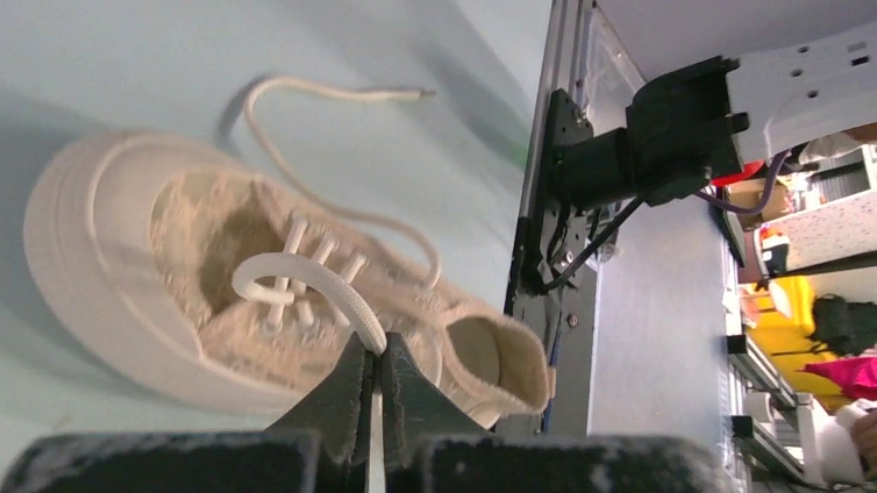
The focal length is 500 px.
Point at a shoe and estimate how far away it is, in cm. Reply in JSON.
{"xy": [163, 227], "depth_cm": 17.9}
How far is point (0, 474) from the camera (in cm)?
17.3
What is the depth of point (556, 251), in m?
0.43
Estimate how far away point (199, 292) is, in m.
0.18
